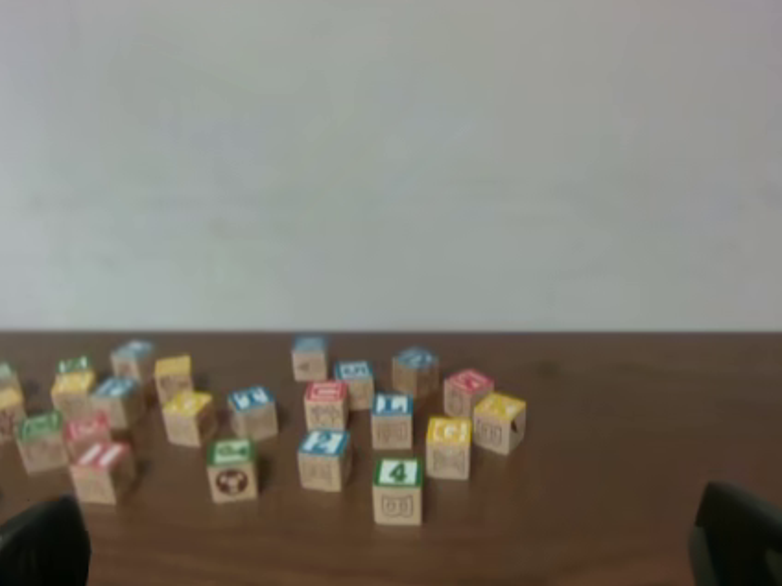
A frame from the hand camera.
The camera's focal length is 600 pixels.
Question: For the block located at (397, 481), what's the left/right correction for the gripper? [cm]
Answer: 1.1 cm right

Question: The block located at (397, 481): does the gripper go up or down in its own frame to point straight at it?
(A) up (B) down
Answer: B

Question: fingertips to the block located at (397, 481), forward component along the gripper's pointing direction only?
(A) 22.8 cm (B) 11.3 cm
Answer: A

